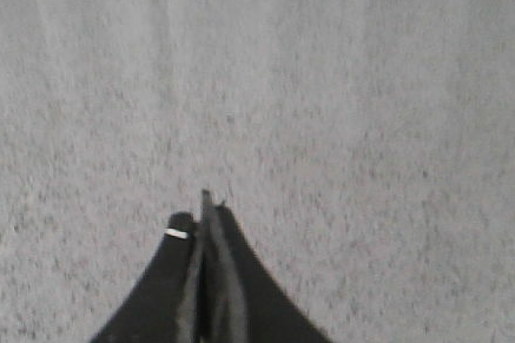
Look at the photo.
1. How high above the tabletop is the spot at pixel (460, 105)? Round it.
Its height is 0.00 metres.
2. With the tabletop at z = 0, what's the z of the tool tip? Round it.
The drop is 0.14 metres.
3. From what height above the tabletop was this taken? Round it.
It's 0.23 metres up.
